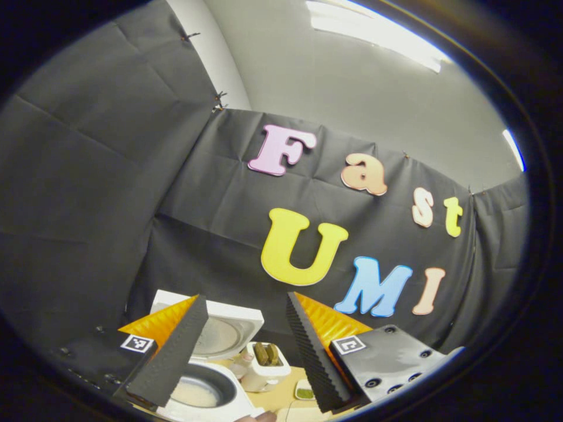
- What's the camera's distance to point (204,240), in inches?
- Roughly 30 inches from the viewpoint.
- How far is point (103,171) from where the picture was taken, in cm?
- The camera is 43 centimeters from point (103,171).
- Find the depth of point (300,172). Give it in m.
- Somewhere near 0.91 meters.
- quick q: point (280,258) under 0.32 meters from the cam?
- Nope.
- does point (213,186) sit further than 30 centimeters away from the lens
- Yep.
